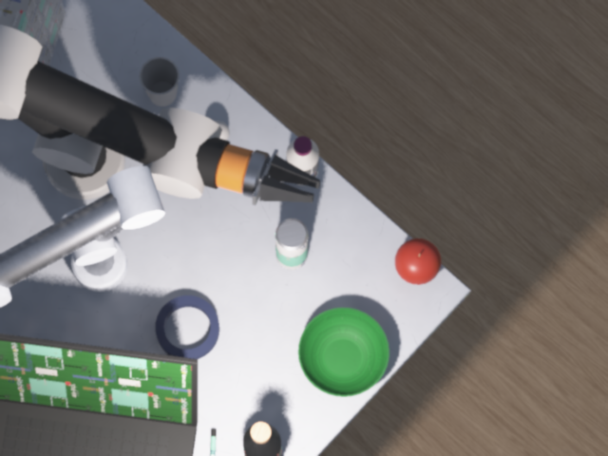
So is the bottle near (304, 155) further from the camera than 7 meters, would you say?
a. Yes
b. No

b

So is the can near (292, 243) further from the camera than 4 meters, would you say?
a. No
b. Yes

a

So is the bowl near (343, 351) further from the camera than 2 meters, would you say?
a. Yes
b. No

a

So is the cup near (160, 80) further from the camera than 4.7 meters, would you say?
a. Yes
b. No

b

So is the spot at (142, 454) further from the camera than 2 meters, would you say?
a. Yes
b. No

a

So is the spot at (420, 82) further from the camera than 10 meters, would you say?
a. Yes
b. No

b

Tell me the distance from the camera to the spot at (95, 97).
a. 1.66 meters
b. 3.15 meters

b

